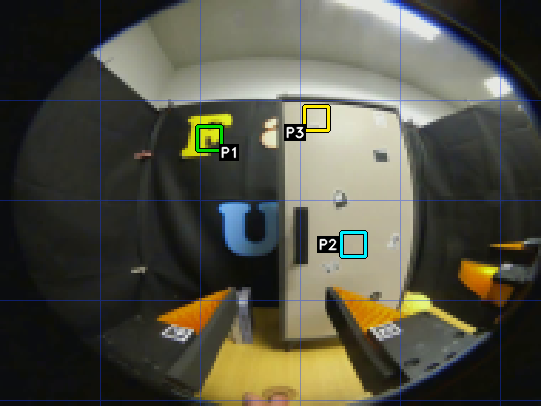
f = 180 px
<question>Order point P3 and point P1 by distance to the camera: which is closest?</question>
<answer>point P3</answer>
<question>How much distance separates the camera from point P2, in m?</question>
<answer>0.388</answer>
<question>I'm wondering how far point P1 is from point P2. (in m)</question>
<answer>0.933</answer>
